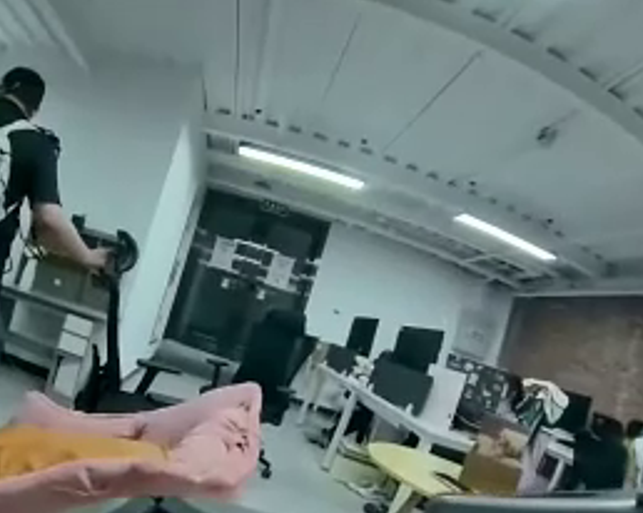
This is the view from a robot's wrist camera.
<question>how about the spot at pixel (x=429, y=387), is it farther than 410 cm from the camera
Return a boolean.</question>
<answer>false</answer>
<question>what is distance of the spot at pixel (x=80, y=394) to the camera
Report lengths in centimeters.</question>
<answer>I'd say 124.1 cm.</answer>
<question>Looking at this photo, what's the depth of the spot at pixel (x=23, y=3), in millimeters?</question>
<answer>That's 2030 mm.</answer>
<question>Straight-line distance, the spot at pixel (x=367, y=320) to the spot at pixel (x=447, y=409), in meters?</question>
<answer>Estimated: 1.564 m.</answer>
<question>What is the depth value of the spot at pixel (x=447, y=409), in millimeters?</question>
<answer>Roughly 2096 mm.</answer>
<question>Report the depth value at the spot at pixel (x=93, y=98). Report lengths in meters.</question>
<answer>About 2.646 m.</answer>
